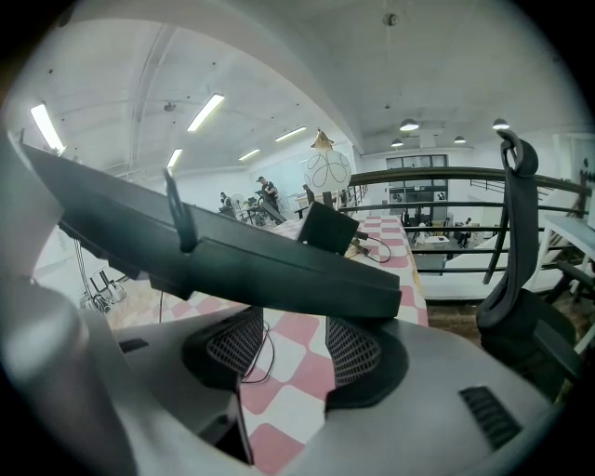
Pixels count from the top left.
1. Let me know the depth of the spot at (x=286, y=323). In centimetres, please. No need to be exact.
26 centimetres
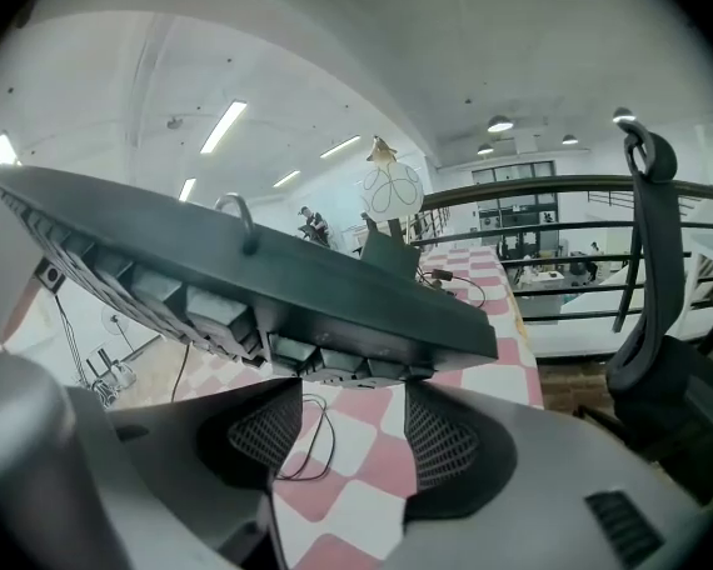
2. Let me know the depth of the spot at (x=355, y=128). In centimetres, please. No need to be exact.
398 centimetres
